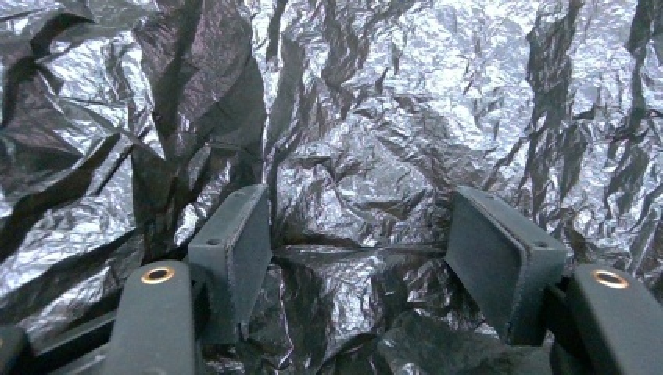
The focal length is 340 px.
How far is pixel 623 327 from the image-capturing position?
5.0cm

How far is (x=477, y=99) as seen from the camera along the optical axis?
0.386ft

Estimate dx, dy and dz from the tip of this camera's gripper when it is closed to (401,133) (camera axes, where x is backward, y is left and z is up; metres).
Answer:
(-0.005, -0.015, 0.025)

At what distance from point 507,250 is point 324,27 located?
0.090 metres

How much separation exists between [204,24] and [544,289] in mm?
131

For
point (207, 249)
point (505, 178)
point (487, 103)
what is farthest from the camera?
point (487, 103)

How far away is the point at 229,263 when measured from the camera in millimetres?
68

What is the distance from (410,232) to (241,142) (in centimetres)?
5.8

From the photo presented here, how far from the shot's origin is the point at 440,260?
3.71 inches

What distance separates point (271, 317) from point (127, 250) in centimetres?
4.3

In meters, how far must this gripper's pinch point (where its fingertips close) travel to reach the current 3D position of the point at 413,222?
0.020

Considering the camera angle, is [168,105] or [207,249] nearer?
[207,249]

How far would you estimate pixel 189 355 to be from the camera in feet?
0.150

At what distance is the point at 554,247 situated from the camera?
6.5 cm

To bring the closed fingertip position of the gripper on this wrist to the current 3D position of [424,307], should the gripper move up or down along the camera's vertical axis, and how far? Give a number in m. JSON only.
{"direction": "down", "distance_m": 0.026}

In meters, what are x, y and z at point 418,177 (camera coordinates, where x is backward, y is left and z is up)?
(-0.112, -0.029, 0.003)

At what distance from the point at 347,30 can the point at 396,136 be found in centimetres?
3.9

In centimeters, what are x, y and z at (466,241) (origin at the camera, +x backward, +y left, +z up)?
(-8.6, -3.4, -1.4)

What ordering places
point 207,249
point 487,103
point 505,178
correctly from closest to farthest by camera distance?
point 207,249
point 505,178
point 487,103

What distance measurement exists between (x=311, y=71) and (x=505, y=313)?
0.085m

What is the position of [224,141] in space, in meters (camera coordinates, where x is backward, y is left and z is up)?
(-0.104, 0.033, 0.014)

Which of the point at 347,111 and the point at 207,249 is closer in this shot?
the point at 207,249

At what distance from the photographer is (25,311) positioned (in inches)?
3.31

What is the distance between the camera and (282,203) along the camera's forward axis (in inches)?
3.80

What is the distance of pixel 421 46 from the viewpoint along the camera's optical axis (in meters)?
0.109

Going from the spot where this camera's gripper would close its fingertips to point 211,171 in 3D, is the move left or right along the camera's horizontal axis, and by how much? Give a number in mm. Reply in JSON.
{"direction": "left", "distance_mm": 44}

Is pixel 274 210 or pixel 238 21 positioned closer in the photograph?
pixel 274 210
